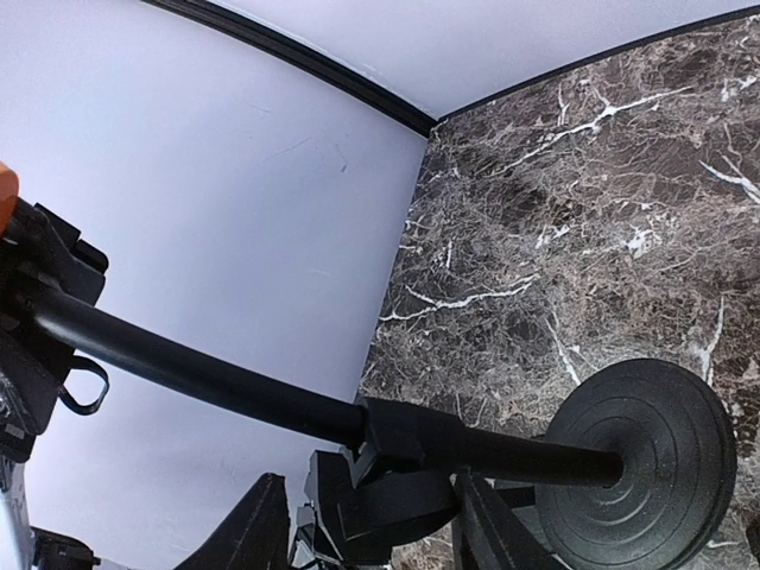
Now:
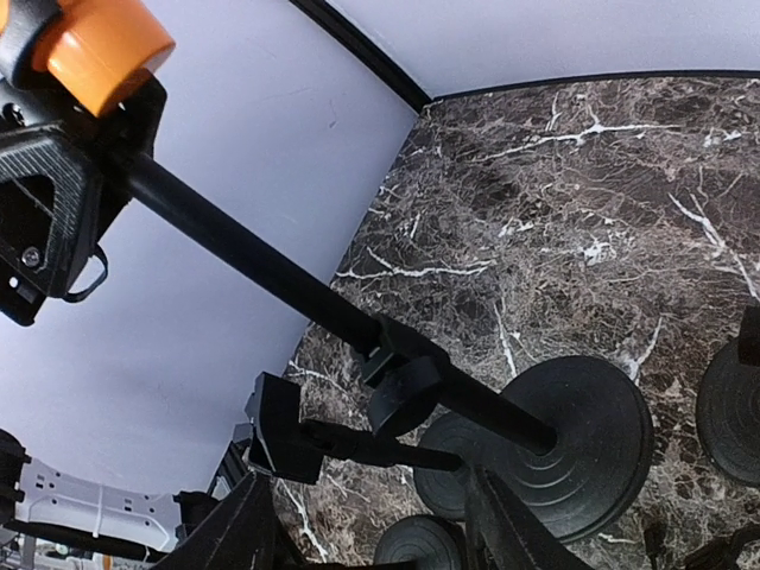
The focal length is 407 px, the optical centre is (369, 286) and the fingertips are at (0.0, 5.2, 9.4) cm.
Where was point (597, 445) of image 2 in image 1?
[670, 468]
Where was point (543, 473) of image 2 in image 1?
[613, 507]
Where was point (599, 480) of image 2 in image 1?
[678, 507]
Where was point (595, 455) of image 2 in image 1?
[669, 479]
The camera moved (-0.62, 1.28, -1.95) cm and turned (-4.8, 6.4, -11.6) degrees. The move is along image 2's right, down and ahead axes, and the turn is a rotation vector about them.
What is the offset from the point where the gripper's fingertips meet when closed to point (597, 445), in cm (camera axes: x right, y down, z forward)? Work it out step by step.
Match in image 1: (670, 468)
Lens distortion: too large to triangulate
Estimated depth ≈ 17.6 cm
Right of the camera ≈ 11.8 cm
Down from the camera ≈ 8.2 cm
Offset = (right, down, depth) - fingertips = (11.8, 8.2, 17.6) - (0.0, 5.2, 9.4) = (11.8, 3.0, 8.2) cm
Would closing now pinch that exact spot? no
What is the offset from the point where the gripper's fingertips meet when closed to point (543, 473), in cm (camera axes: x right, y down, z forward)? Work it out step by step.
Match in image 1: (613, 507)
Lens distortion: too large to triangulate
Estimated depth ≈ 19.3 cm
Right of the camera ≈ 9.5 cm
Down from the camera ≈ 10.2 cm
Offset = (right, down, depth) - fingertips = (9.5, 10.2, 19.3) - (0.0, 5.2, 9.4) = (9.5, 5.0, 9.9) cm
Would closing now pinch that exact spot? no
